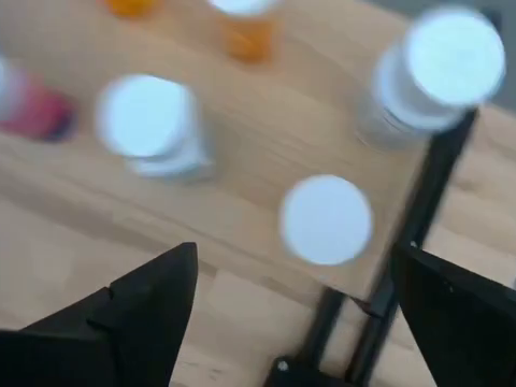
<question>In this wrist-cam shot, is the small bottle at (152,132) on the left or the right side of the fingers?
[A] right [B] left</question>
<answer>[B] left</answer>
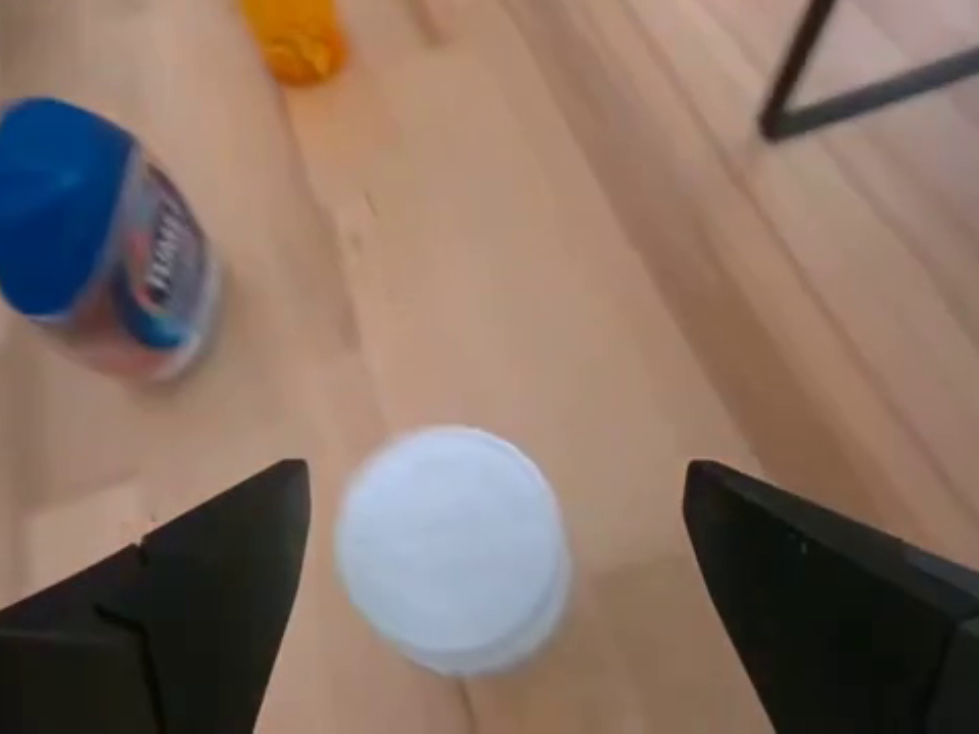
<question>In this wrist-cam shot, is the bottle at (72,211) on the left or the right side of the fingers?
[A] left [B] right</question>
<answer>[A] left</answer>
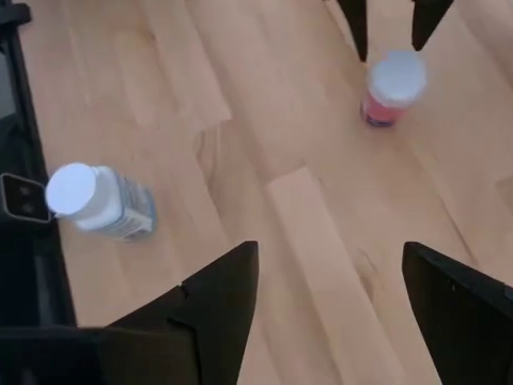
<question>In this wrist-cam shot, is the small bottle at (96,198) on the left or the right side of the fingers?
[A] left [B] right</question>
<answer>[A] left</answer>
